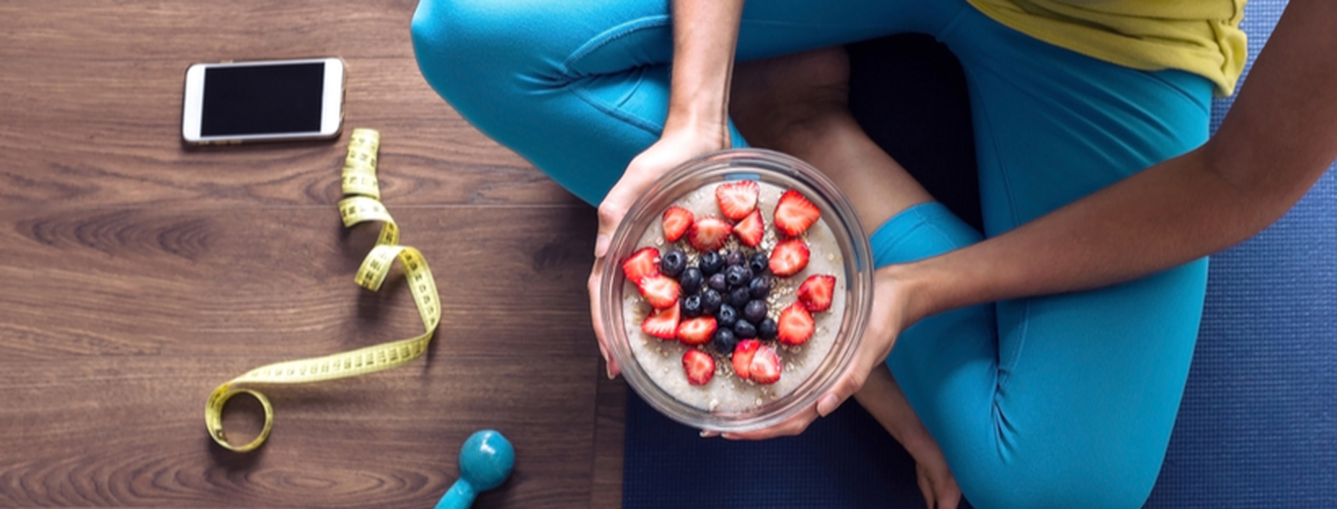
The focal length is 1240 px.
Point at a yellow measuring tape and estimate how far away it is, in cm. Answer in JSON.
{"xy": [370, 279], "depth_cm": 105.1}
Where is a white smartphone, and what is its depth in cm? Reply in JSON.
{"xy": [263, 101], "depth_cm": 109.2}
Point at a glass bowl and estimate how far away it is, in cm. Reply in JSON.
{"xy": [838, 263], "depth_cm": 76.2}
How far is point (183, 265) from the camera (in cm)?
109.1
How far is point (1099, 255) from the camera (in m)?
0.796
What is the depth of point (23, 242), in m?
1.105
